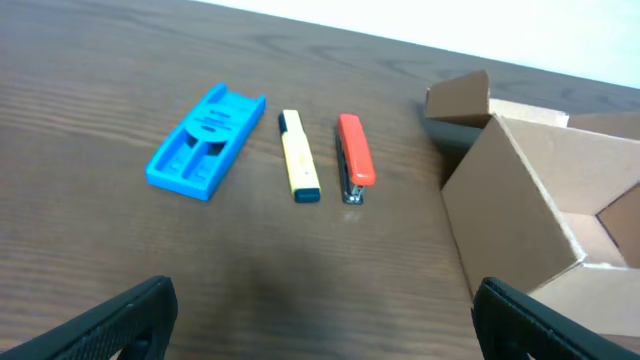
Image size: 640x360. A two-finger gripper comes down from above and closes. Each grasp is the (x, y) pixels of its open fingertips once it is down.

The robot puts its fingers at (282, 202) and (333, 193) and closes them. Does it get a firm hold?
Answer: No

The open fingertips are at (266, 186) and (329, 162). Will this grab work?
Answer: No

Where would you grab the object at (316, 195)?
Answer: [[272, 157], [318, 156]]

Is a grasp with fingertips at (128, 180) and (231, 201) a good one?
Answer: No

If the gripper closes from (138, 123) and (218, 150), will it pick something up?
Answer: No

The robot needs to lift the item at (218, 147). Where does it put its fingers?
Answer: [[167, 131], [253, 161]]

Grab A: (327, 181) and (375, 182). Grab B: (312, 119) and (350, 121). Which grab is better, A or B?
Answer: A

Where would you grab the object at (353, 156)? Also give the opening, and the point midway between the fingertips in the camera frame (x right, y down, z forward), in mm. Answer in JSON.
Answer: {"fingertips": [[318, 159], [377, 164]], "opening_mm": 61, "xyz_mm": [26, -18, 323]}

